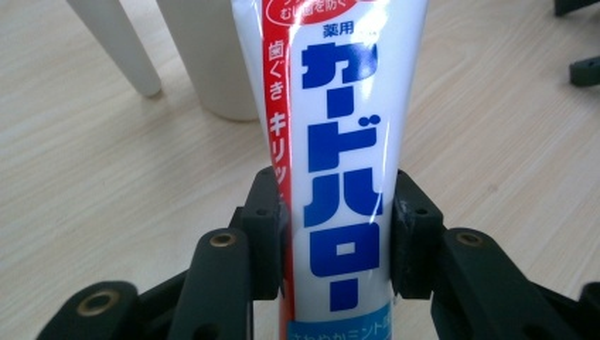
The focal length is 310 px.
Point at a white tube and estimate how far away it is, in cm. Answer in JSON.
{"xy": [101, 13], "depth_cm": 14.6}
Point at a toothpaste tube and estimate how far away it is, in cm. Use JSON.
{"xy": [330, 48], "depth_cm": 7.8}
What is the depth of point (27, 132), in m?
0.194
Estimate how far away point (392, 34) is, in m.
0.077
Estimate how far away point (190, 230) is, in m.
0.177
